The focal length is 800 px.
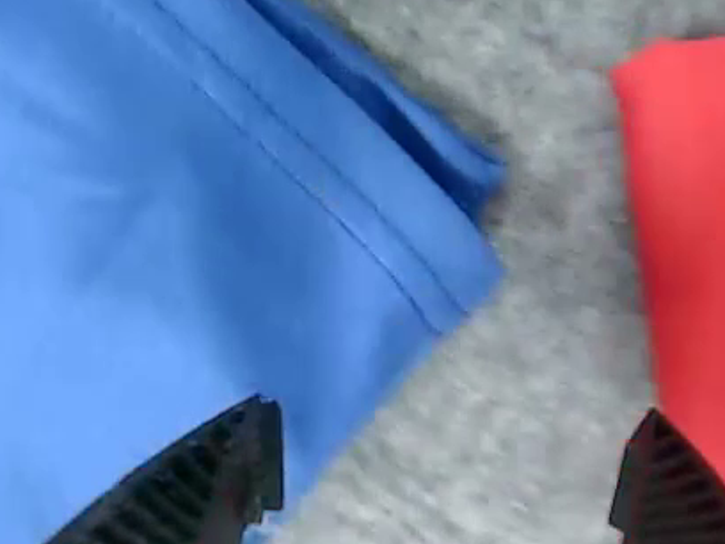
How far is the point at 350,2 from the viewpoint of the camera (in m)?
0.14

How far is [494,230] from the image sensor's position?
148 millimetres

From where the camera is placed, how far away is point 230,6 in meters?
0.14

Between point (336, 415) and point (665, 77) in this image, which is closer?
point (665, 77)

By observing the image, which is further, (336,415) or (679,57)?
(336,415)

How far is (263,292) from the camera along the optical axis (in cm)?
15.8

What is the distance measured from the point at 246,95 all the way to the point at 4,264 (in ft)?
0.21

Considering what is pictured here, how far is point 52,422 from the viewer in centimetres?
17.2

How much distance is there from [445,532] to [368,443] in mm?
25

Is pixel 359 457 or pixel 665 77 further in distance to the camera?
pixel 359 457

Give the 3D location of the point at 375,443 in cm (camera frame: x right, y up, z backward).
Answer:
(0.3, -3.5, -16.3)

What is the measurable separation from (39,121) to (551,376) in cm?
11.0

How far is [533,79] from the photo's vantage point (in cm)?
13.9

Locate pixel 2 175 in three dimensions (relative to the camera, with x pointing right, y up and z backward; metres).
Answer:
(-0.071, 0.019, -0.160)

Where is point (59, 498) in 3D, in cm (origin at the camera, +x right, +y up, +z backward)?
(-6.7, -5.0, -17.6)

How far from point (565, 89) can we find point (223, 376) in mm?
85

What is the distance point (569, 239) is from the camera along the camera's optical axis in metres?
0.15

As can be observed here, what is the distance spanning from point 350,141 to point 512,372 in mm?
53

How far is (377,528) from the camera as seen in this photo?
168mm

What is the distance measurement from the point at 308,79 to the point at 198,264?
0.04 m

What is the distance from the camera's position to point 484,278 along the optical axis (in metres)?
0.15
